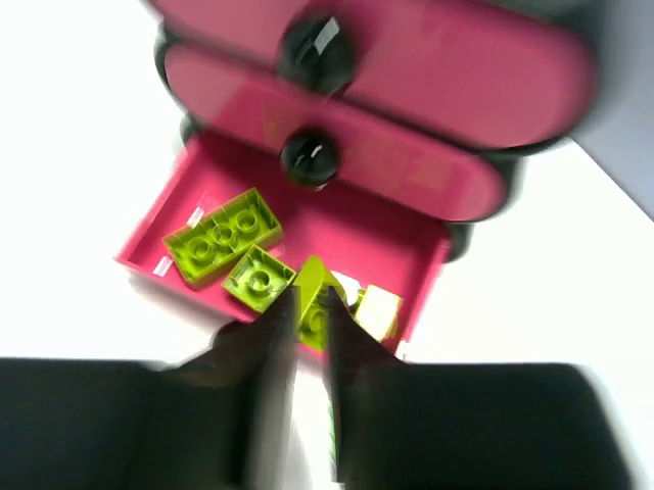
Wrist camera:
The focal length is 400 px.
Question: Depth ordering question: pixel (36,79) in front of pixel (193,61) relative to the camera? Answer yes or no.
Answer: No.

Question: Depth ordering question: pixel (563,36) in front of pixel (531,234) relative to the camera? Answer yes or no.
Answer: Yes.

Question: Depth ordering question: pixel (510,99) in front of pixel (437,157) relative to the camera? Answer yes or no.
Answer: Yes.

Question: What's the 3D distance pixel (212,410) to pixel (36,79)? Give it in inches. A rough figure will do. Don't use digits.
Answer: Fifteen inches.

